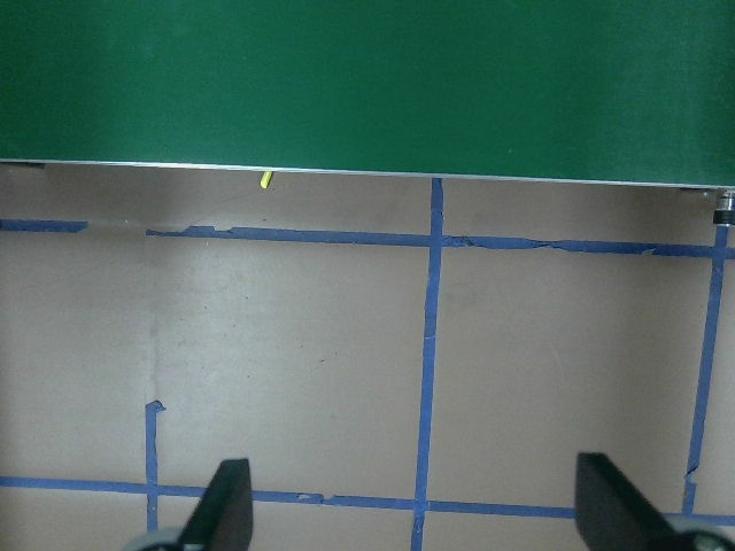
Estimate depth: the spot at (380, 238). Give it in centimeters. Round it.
46
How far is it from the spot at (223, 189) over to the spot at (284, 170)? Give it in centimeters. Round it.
10
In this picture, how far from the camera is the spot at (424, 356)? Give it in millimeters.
468
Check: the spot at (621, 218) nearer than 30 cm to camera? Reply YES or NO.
NO
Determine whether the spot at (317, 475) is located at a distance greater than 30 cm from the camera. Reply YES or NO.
YES
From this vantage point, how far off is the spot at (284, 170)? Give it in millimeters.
379
